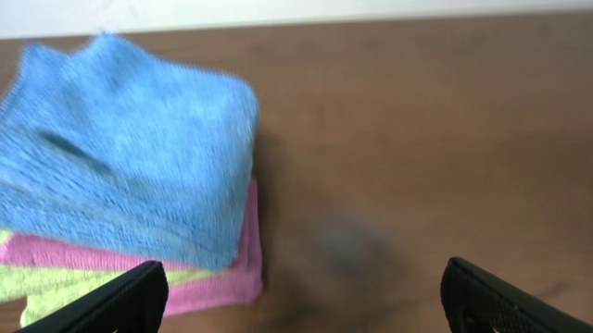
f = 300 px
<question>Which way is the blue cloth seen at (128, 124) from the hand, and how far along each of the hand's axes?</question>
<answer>left by 4.4 inches, up by 0.5 inches and forward by 4.6 inches</answer>
